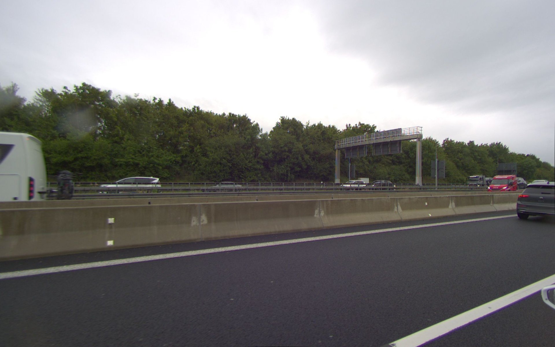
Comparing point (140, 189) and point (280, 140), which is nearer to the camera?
point (140, 189)

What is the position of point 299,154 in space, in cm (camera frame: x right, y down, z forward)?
(359, -374, 5177)

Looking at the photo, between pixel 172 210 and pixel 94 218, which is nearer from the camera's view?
pixel 94 218

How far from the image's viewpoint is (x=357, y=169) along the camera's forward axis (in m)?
60.5

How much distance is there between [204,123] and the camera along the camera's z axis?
47.0 m

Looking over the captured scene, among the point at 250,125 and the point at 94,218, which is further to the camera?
the point at 250,125

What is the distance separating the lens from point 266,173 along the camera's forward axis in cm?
4848

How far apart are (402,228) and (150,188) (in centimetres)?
1776

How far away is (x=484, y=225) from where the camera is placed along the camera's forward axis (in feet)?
28.7

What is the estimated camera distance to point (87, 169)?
9.32m

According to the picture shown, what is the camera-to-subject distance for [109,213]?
565cm

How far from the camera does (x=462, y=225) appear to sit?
28.6 feet

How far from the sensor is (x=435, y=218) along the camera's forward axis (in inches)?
406

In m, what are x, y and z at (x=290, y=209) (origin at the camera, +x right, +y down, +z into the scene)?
(0.30, 0.91, 7.84)

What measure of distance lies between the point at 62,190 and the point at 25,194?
88cm

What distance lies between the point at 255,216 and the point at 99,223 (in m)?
3.40

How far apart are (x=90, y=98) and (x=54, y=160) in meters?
35.6

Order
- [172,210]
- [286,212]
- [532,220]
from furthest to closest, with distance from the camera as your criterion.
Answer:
[532,220], [286,212], [172,210]

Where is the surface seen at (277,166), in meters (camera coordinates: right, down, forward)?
(-0.36, -1.43, 50.00)

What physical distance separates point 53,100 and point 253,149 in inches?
1138

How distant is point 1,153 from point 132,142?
32.2m

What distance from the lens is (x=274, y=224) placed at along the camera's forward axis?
740cm

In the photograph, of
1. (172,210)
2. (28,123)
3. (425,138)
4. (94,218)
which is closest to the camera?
(94,218)
